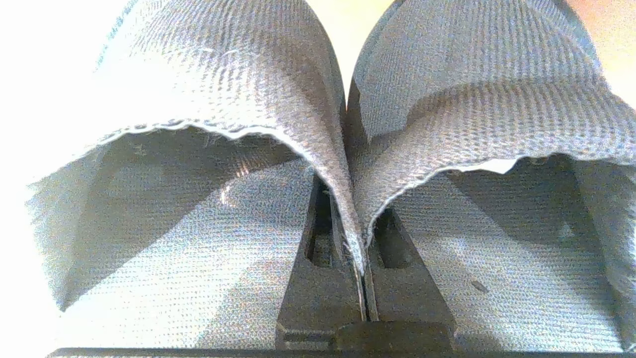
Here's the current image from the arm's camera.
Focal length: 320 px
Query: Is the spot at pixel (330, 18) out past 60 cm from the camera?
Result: No
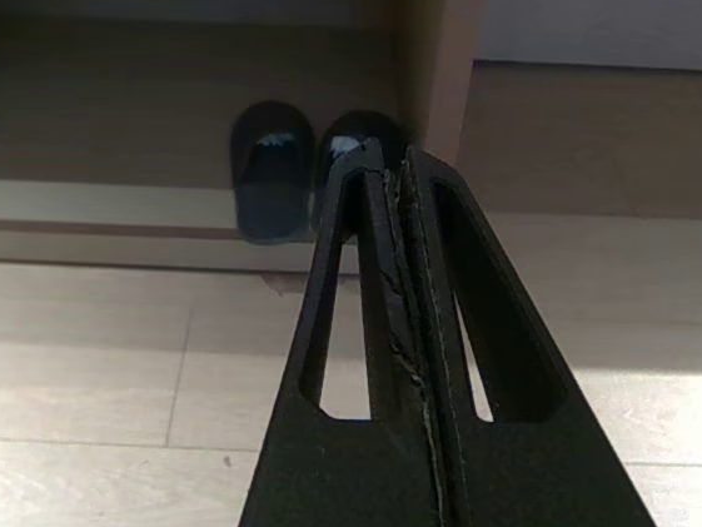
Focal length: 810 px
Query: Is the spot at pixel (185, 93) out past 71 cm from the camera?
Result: Yes
